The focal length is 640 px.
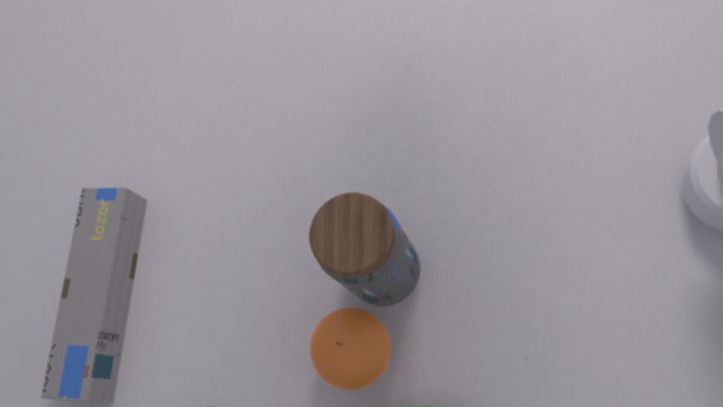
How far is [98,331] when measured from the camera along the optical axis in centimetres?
54.3

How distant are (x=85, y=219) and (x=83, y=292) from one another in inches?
2.69

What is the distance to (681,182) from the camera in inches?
20.16

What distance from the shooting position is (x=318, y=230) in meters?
0.434

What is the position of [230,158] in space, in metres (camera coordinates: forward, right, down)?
(0.610, -0.125, -0.043)

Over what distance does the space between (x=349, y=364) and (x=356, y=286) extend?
0.215 feet

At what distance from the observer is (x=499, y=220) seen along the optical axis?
1.754ft

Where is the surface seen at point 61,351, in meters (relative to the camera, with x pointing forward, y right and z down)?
(0.545, -0.260, 0.128)

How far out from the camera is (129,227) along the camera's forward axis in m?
0.587

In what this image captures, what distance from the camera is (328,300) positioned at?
21.51 inches

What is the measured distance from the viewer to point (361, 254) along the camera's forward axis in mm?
422

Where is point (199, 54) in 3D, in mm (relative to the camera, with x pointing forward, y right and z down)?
(656, -166, -152)

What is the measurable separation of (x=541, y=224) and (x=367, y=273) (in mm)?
175

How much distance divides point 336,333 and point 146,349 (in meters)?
0.200

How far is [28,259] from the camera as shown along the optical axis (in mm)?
628

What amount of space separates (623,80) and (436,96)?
0.155m

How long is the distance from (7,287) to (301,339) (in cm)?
31.3

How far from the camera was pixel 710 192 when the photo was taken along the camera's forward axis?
471 millimetres
